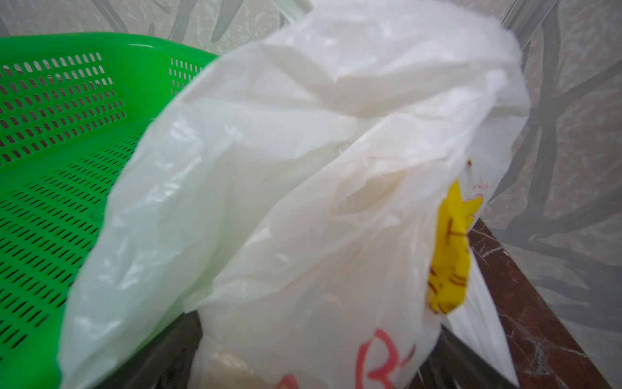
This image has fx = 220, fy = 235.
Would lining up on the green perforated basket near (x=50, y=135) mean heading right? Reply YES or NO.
NO.
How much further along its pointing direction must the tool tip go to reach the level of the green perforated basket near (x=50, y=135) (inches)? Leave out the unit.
6.5
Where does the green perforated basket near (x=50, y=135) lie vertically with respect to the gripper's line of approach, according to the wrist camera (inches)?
up by 1.5
